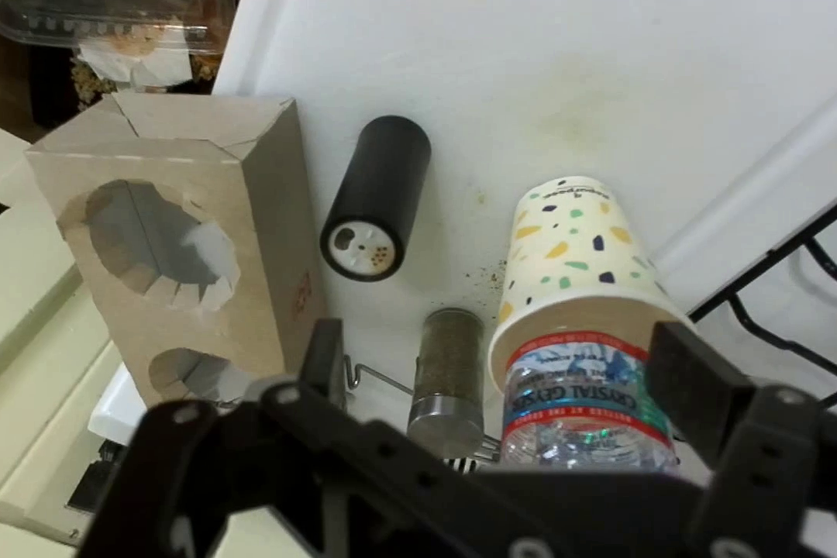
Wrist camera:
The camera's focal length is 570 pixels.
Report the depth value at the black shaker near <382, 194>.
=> The camera is separated from the black shaker near <382, 194> by 25.0 centimeters.
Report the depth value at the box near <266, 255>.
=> The camera is separated from the box near <266, 255> by 28.5 centimeters.
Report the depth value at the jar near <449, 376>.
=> The camera is separated from the jar near <449, 376> by 34.1 centimeters.
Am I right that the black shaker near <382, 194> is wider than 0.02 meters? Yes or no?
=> yes
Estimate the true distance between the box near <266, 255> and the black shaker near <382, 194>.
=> Straight-line distance, the box near <266, 255> to the black shaker near <382, 194>: 7.3 centimeters.
